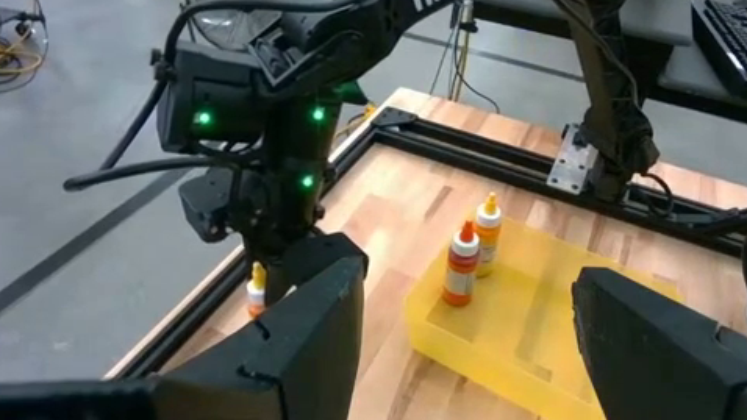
Along where the gripper points, the separation between its tips and the orange-tipped bottle at <463, 253> is 382mm.
